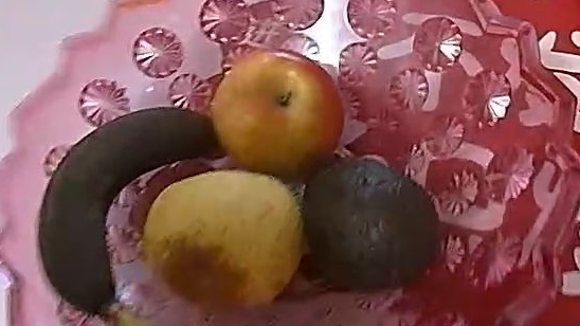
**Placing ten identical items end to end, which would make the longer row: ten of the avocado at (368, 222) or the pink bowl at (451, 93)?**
the pink bowl

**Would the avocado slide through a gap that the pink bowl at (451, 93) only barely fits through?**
yes

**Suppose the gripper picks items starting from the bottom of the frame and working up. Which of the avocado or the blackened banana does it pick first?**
the avocado

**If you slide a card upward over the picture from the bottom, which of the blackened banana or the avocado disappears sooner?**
the avocado

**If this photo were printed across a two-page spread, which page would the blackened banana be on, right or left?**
left

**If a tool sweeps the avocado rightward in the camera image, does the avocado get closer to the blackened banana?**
no

